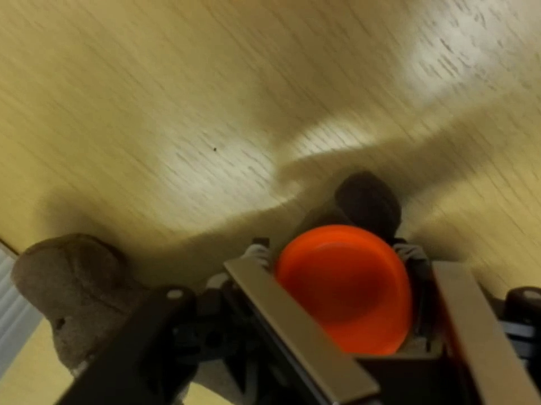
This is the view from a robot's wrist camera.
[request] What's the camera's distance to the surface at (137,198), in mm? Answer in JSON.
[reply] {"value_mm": 203}
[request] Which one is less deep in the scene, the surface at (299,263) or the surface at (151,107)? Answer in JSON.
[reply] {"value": "surface at (299,263)"}
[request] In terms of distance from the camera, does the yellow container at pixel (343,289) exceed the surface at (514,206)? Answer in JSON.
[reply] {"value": false}
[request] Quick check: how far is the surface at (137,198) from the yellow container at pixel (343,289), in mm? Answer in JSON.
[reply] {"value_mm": 114}
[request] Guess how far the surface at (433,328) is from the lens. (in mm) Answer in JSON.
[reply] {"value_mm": 134}
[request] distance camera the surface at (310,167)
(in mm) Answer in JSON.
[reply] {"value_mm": 182}
